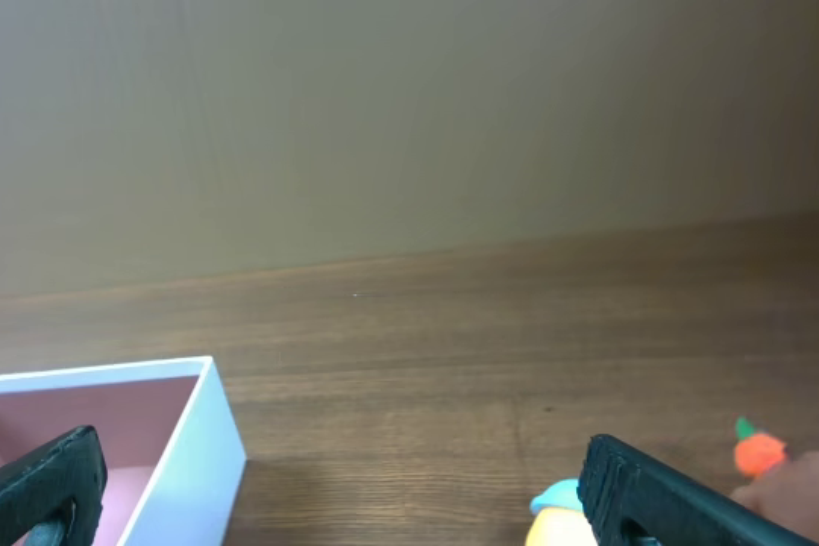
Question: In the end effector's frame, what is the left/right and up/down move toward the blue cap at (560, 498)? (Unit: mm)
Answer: Right 101 mm, then down 128 mm.

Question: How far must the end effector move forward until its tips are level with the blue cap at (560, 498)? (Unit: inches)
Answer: 3.9 in.

